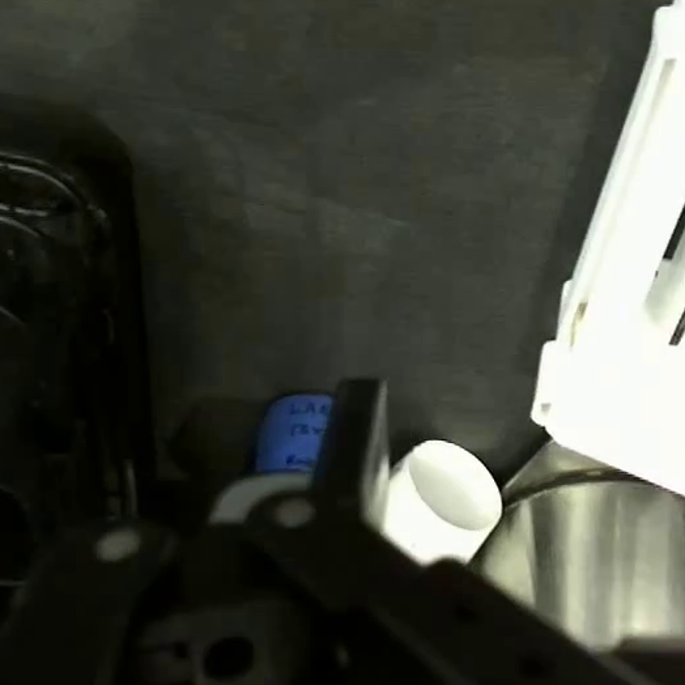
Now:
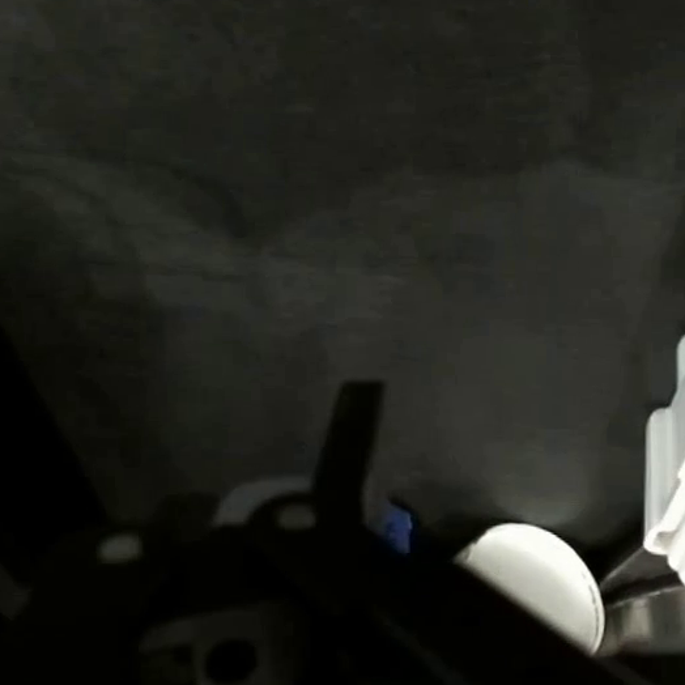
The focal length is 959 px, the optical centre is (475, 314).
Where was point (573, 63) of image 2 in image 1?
[517, 93]
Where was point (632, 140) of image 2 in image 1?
[544, 143]
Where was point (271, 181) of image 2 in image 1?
[340, 146]
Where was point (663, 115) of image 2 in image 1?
[562, 130]
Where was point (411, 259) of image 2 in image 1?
[411, 209]
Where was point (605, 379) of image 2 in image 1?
[518, 314]
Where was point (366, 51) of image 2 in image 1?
[410, 73]
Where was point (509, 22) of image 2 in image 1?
[486, 66]
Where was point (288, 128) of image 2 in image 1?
[357, 114]
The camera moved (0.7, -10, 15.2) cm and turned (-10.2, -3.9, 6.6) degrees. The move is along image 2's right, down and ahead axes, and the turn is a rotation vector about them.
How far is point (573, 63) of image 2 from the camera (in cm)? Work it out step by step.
Match in image 1: (517, 93)
Lens distortion: small
With the camera's turn undone = (517, 93) rotated by (10.2, 3.9, -6.6) degrees = (550, -105)
Parallax in y = -105 − 63 = -168 px
Pixels from centre = -105 − 314 = -419 px
Depth = (focal length × move down − pixels from centre × move ahead) ÷ parallax = (959 × (-10) − (-419) × 15.2) ÷ (-168) = (-9590 − (-6368.8)) ÷ (-168) = -3221.2 ÷ (-168) = 19.2 cm
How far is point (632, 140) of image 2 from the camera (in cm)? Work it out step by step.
Match in image 1: (544, 143)
Lens distortion: small
With the camera's turn undone = (544, 143) rotated by (10.2, 3.9, -6.6) degrees = (584, -54)
Parallax in y = -54 − 140 = -194 px
Pixels from centre = -54 − 314 = -368 px
Depth = (focal length × move down − pixels from centre × move ahead) ÷ parallax = (959 × (-10) − (-368) × 15.2) ÷ (-194) = (-9590 − (-5593.6)) ÷ (-194) = -3996.4 ÷ (-194) = 20.6 cm
